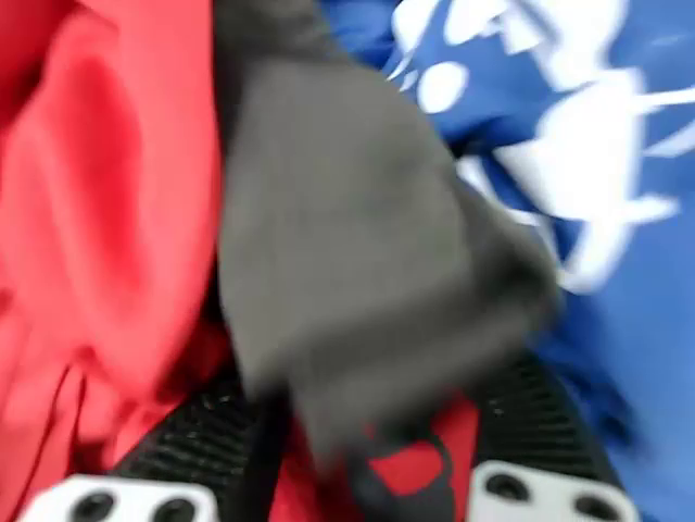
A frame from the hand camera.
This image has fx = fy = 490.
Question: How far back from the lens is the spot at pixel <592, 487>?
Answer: The z-distance from the camera to the spot at pixel <592, 487> is 7.3 centimetres.

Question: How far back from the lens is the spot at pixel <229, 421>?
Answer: The z-distance from the camera to the spot at pixel <229, 421> is 9.4 centimetres.

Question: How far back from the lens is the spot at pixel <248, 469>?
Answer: The z-distance from the camera to the spot at pixel <248, 469> is 8.5 centimetres.

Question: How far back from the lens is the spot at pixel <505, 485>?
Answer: The z-distance from the camera to the spot at pixel <505, 485> is 7.5 centimetres.

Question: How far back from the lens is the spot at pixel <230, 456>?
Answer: The z-distance from the camera to the spot at pixel <230, 456> is 8.6 centimetres.

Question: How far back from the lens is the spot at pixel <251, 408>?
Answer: The z-distance from the camera to the spot at pixel <251, 408> is 9.8 centimetres.

